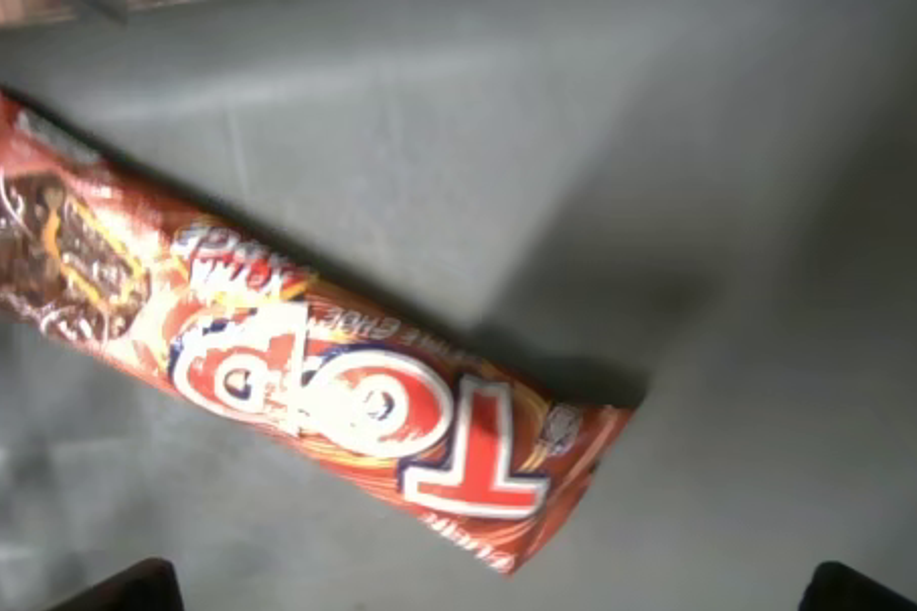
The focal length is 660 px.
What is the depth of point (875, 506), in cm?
17.2
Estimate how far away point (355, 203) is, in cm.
16.1
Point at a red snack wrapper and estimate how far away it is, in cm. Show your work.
Pixel: (39, 233)
Edges: (208, 407), (284, 258)
Size in pixels = sqrt((284 - 208)^2 + (407 - 258)^2) = 167 px
Physical size ≈ 4.0 cm
Depth = focal length * physical size / size in pixels = 660 * 4.0 / 167 = 15.8 cm
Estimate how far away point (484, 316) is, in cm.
16.6
